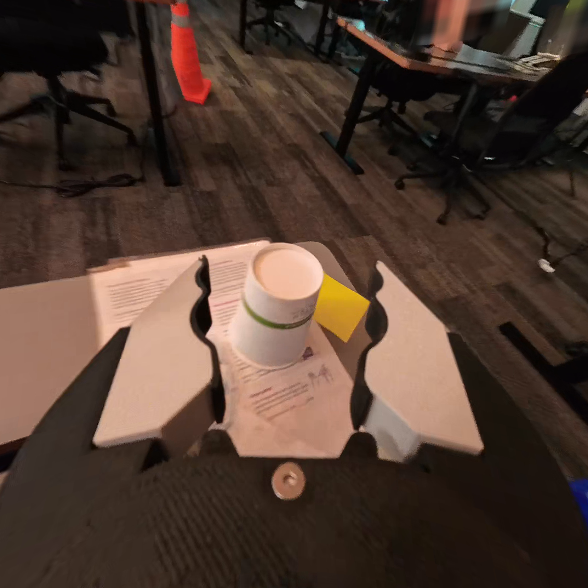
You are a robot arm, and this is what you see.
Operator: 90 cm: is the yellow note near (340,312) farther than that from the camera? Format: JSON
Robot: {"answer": false}
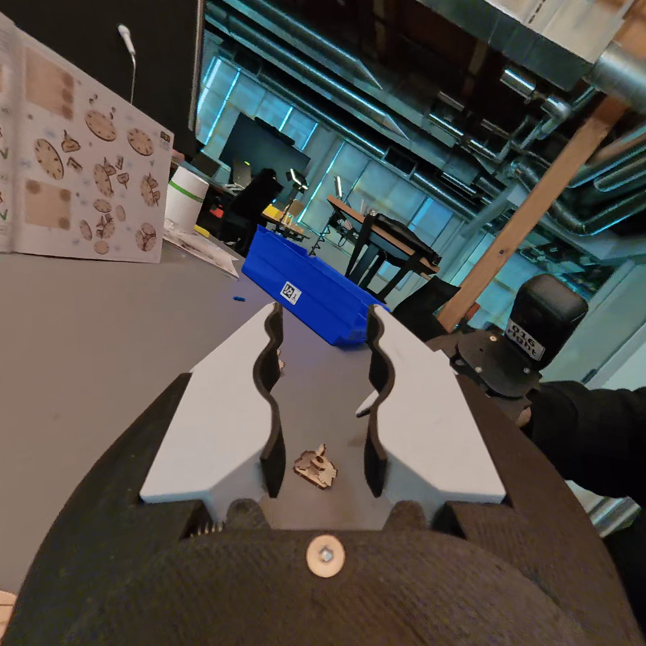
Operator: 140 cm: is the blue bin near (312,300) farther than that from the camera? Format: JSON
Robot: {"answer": false}
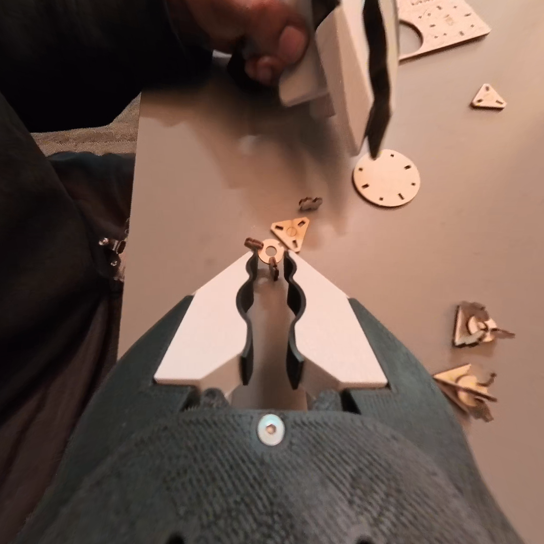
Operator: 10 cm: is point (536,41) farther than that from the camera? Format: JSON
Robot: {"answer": true}
